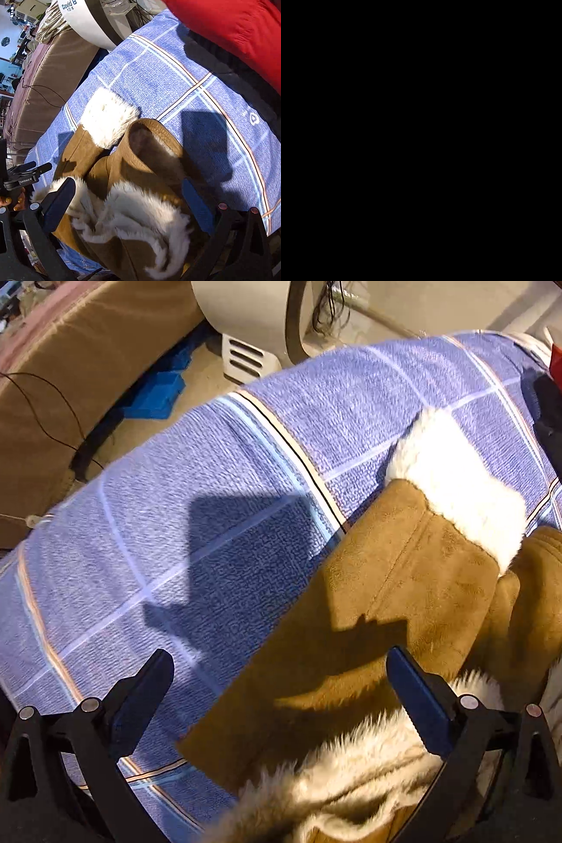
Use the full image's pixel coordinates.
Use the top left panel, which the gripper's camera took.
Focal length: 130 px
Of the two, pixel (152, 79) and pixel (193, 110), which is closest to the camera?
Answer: The closer one is pixel (193, 110).
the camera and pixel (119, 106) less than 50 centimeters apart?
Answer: Yes
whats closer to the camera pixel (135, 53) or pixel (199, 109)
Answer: The closer one is pixel (199, 109).
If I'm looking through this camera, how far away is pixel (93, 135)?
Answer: About 27.5 centimeters.
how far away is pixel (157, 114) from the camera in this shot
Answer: Roughly 27.5 centimeters from the viewpoint.
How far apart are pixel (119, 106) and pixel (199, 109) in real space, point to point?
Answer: 16.5 centimeters
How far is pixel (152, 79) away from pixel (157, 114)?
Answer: Just about 8.4 centimeters.
